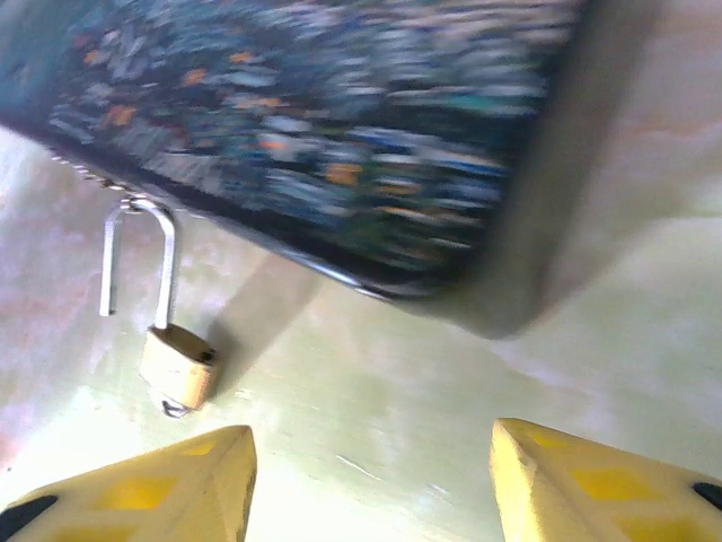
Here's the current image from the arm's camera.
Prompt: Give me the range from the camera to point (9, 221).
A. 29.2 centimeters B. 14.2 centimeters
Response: A

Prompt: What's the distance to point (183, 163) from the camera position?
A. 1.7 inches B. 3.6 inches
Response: B

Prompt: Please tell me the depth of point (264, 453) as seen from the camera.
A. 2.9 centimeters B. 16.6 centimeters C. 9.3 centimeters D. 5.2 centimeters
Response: B

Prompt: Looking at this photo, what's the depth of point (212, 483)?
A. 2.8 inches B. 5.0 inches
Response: A

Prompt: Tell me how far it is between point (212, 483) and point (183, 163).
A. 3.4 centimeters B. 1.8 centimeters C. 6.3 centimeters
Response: C

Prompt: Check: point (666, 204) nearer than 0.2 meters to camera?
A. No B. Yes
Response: B

